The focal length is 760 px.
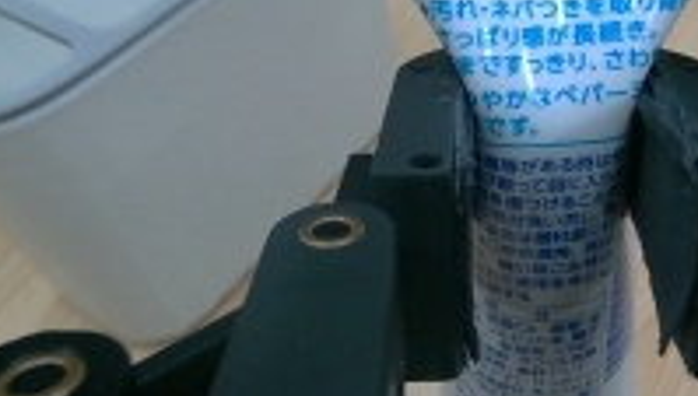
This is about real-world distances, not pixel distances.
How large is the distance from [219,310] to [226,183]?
0.165ft

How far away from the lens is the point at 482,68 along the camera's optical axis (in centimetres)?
9.6

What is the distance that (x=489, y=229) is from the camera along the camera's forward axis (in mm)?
107

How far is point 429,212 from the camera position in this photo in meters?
0.080

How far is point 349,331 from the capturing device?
6.4 cm

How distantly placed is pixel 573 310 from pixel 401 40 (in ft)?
0.853

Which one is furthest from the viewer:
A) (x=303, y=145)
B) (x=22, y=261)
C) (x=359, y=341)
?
(x=22, y=261)

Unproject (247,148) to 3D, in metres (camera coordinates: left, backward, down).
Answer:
(0.031, -0.251, -0.016)

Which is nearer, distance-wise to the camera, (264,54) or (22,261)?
(264,54)

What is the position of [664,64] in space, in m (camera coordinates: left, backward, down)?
(-0.044, -0.099, -0.018)

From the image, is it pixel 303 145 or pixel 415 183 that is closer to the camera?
pixel 415 183

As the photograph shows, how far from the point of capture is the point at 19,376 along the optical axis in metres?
0.069

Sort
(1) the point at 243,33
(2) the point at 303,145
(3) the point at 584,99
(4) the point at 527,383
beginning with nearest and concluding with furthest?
1. (3) the point at 584,99
2. (4) the point at 527,383
3. (1) the point at 243,33
4. (2) the point at 303,145

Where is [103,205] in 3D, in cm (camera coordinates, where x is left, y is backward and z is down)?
(6.3, -21.7, 0.1)

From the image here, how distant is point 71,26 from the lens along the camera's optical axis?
203 millimetres

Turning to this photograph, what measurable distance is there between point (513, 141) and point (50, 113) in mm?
130

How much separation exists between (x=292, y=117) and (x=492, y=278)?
0.161 meters

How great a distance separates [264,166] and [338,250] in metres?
0.191

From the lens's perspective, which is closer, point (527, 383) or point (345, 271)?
point (345, 271)

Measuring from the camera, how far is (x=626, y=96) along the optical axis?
94mm

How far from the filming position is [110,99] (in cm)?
20.1

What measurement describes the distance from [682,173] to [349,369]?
45 mm

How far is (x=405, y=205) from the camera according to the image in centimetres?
8.1
